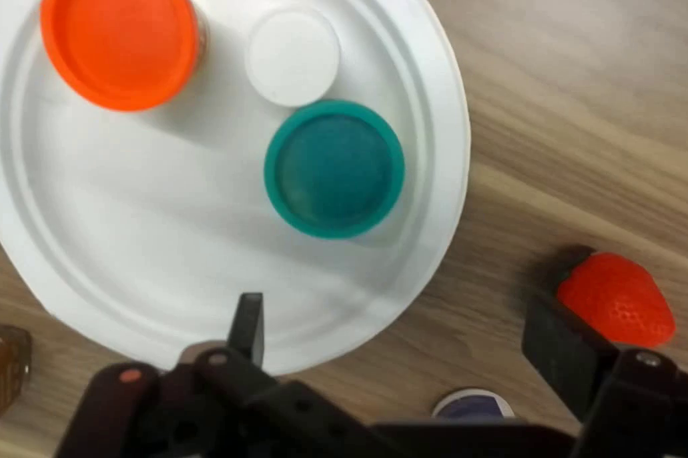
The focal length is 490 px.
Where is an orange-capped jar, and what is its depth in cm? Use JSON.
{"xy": [122, 51], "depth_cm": 16.5}
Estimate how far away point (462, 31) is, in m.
0.206
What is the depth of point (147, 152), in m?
0.231
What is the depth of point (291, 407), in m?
0.090
